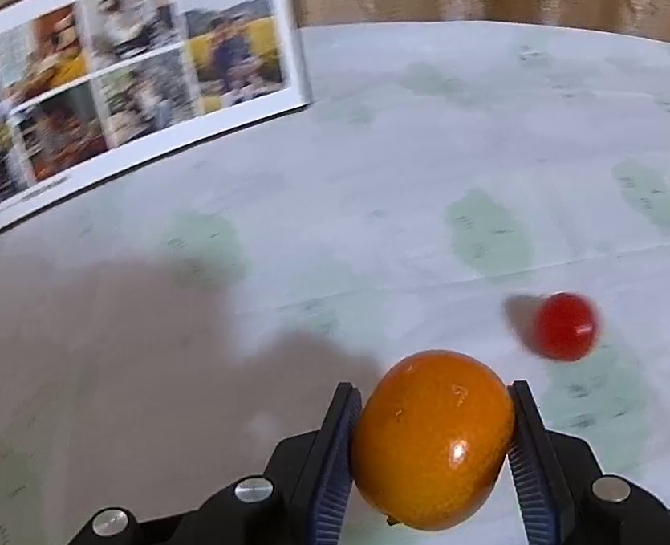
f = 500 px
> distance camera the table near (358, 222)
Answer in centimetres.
around 26.5 cm
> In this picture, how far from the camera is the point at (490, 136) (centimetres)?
around 31.8 cm
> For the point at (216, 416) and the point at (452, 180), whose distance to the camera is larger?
the point at (452, 180)
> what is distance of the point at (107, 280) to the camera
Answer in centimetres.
around 25.1 cm
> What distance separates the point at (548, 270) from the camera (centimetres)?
around 23.1 cm
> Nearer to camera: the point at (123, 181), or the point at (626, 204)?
the point at (626, 204)
